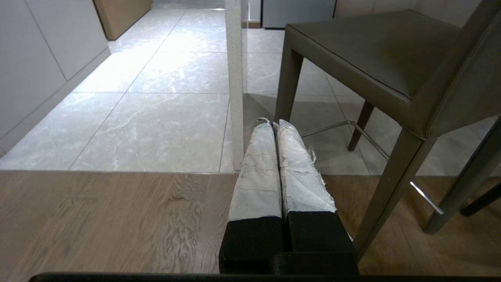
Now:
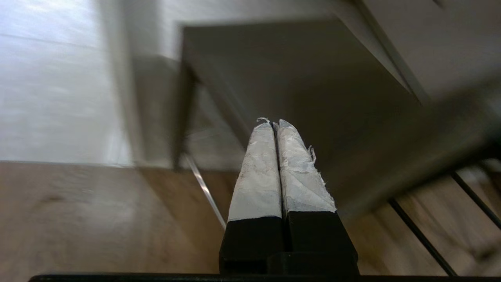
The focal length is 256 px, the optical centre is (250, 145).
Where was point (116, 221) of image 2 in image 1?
[226, 215]
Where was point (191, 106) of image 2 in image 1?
[289, 97]
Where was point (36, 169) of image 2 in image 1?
[162, 176]
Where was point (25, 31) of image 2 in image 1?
[149, 89]
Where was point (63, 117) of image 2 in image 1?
[178, 140]
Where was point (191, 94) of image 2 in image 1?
[290, 83]
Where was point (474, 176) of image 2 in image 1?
out of view
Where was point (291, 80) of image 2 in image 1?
[380, 44]
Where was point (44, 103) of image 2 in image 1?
[164, 132]
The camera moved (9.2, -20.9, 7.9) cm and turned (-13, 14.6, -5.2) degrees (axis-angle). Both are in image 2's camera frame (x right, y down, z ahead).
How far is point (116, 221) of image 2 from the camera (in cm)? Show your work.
In image 1: (226, 215)
Lens distortion: small
Without the rotation = (226, 215) rotated by (13, -14.6, 5.2) degrees = (155, 152)
Parallax in y = 152 - 221 = -69 px
Pixels from centre = 152 - 145 = 7 px
Depth = (focal length * move down - pixels from centre * move ahead) / parallax = (256 * (-20.9) - 7 * 7.9) / (-69) = (-5350.4 - 55.3) / (-69) = -5405.7 / (-69) = 78.3 cm
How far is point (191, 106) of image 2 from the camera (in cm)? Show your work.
In image 1: (289, 97)
Lens distortion: small
Without the rotation = (289, 97) rotated by (13, -14.6, 5.2) degrees = (231, 35)
Parallax in y = 35 - 106 = -71 px
Pixels from centre = 35 - 145 = -110 px
Depth = (focal length * move down - pixels from centre * move ahead) / parallax = (256 * (-20.9) - (-110) * 7.9) / (-71) = (-5350.4 - (-869)) / (-71) = -4481.4 / (-71) = 63.1 cm
